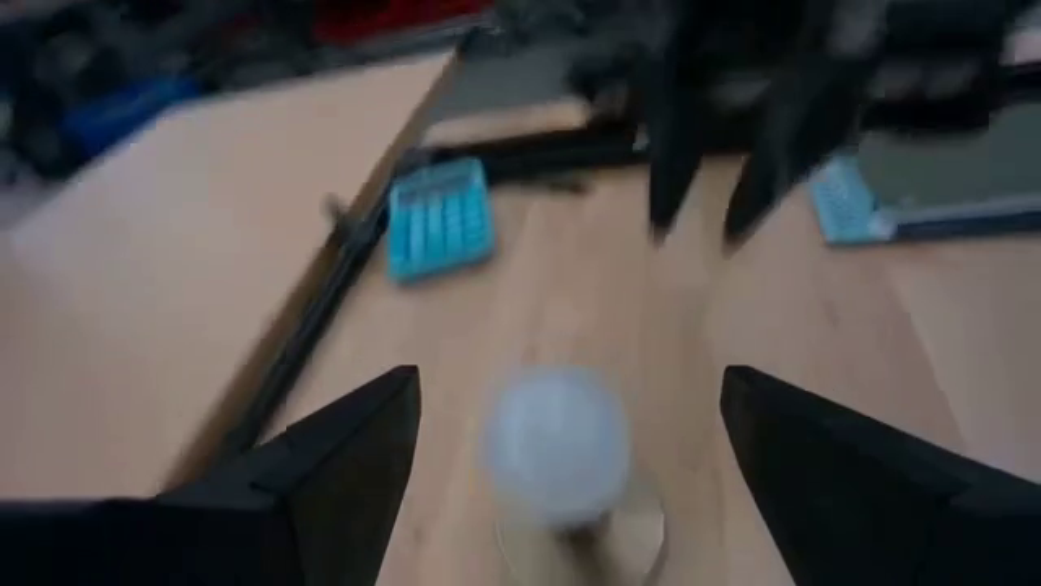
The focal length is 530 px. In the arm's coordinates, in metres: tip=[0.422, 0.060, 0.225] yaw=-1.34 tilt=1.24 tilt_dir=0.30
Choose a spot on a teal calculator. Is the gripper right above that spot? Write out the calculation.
Teal calculator: at (439, 228)
Going straight down, the gripper lands: below the image
Offset right in the image ≈ -0.132 m
Offset up in the image ≈ 0.369 m
Image right, in the arm's axes = (cos(yaw), sin(yaw)) = (cos(-1.34), sin(-1.34)) = (0.229, -0.973)
Image up, in the arm's axes = (-sin(yaw), cos(yaw)) = (0.973, 0.229)
Move = offset right · image right + offset up · image up = -0.132 · (0.229, -0.973) + 0.369 · (0.973, 0.229) = (0.329, 0.213) m
New position = tip + move = (0.422, 0.060) + (0.329, 0.213) = (0.751, 0.273) m
Distance to move = √(0.329² + 0.213²) = 0.392 m
Lined up (within 0.02 m)? 0.392 ≥ 0.02, so no
